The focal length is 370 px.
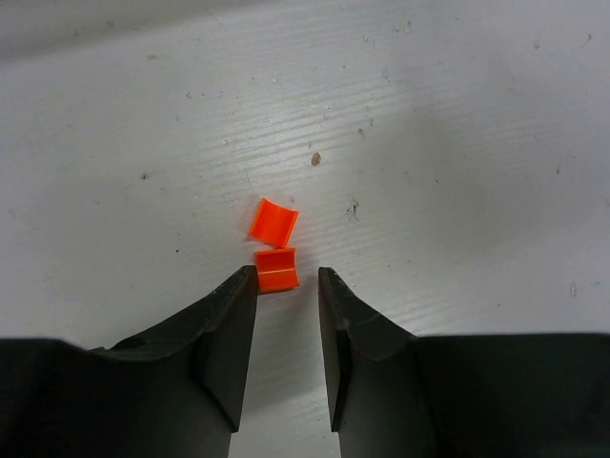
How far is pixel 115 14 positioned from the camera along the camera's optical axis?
14.7 cm

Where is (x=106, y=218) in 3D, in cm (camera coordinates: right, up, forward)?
(-7.8, 0.6, 14.4)

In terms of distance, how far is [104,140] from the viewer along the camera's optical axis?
0.14m

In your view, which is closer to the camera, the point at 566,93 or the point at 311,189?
the point at 311,189

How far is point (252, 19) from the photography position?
0.518 ft

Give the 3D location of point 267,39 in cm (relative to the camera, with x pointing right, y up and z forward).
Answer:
(-1.7, 8.3, 15.9)

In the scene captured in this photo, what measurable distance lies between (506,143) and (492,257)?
0.06 meters

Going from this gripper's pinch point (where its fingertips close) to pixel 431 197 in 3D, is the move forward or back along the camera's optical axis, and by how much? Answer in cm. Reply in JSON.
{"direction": "forward", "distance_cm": 2.1}

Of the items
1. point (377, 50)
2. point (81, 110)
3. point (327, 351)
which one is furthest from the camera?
point (377, 50)

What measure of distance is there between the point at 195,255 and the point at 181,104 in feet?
0.20

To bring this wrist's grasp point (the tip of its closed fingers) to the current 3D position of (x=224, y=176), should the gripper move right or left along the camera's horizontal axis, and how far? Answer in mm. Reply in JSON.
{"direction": "left", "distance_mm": 28}

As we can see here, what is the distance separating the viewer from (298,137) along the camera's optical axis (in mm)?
160

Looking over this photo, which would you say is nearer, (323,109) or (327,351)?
(327,351)

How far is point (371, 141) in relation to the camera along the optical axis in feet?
0.55

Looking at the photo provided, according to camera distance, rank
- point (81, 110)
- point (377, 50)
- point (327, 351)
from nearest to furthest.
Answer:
point (327, 351)
point (81, 110)
point (377, 50)

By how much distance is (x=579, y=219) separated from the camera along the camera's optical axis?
0.19 m

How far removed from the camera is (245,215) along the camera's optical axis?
0.507 feet

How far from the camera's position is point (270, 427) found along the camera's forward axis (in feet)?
0.50

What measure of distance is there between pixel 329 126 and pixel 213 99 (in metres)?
0.05

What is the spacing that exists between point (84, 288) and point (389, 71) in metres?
0.16

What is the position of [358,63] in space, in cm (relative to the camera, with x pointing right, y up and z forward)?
(2.3, 7.7, 16.6)

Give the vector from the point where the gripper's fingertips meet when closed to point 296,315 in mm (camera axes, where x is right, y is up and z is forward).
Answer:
(1, -18, 8)

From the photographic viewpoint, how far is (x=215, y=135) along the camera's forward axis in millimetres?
153

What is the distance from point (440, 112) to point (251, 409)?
0.16 m

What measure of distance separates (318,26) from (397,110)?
0.167ft

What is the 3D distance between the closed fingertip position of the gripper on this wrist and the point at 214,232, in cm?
3.6

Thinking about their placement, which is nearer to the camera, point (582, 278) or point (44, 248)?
point (44, 248)
